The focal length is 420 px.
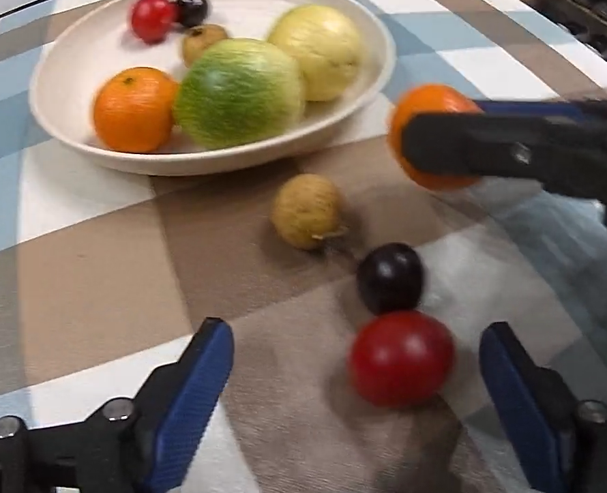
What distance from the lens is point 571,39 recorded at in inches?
15.23

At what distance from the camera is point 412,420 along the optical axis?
0.151 m

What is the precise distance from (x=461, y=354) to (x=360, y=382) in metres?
0.053

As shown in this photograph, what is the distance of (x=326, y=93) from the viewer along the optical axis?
0.227 m

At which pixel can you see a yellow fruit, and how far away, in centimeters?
[324,50], 21.3 centimeters

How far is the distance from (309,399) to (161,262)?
9.1cm

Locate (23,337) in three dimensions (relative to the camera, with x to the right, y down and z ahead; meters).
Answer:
(-0.132, 0.044, 0.162)

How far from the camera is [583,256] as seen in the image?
0.198 metres

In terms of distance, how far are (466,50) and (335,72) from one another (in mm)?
186

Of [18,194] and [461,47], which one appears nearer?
[18,194]

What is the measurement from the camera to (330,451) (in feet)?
0.474

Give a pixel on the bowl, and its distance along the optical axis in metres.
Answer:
[67,74], 0.250 metres

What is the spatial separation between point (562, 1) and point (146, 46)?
195.1cm

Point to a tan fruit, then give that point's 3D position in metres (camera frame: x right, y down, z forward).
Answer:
[307,211], at (0.002, -0.015, 0.176)

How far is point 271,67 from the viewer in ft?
0.615

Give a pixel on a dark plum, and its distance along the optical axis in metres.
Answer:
[391, 277], 0.158 metres

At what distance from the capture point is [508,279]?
0.189m

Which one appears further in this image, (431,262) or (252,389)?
(431,262)

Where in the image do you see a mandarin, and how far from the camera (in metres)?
(133, 118), 0.198 metres

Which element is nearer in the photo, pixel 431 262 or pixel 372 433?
pixel 372 433

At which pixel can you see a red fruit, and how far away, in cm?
(401, 359), 13.6 cm

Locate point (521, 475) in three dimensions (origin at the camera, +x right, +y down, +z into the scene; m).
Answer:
(0.084, 0.095, 0.134)

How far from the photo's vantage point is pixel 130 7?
0.295 metres
